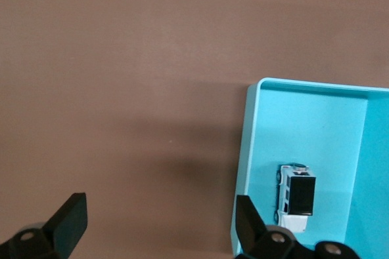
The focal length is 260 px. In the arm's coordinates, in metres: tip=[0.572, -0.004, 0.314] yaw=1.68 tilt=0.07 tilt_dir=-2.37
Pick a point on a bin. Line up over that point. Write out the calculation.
Bin: pixel (247, 147)
Going straight down, the gripper lands at: (179, 129)
Error right in the image ≈ 0.112 m
Error up in the image ≈ -0.021 m
Image right, in the arm's axes = (cos(yaw), sin(yaw)) = (cos(1.68), sin(1.68)) = (-0.109, 0.994)
Image up, in the arm's axes = (-sin(yaw), cos(yaw)) = (-0.994, -0.109)
Move = error right × image right + error up × image up = 0.112 × (-0.109, 0.994) + (-0.021) × (-0.994, -0.109) = (0.009, 0.114) m
Goal = tip + move = (0.572, -0.004) + (0.009, 0.114) = (0.581, 0.110) m
Length of the move = √(0.009² + 0.114²) = 0.114 m
Lined up before the move (within 0.02 m)? 0.114 ≥ 0.02, so no
